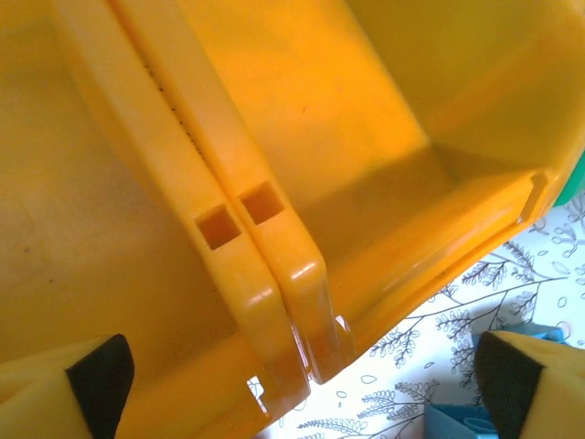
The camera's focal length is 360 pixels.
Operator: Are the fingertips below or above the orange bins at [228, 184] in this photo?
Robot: below
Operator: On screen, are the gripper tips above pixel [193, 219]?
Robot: no
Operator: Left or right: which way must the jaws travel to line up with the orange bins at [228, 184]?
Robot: left
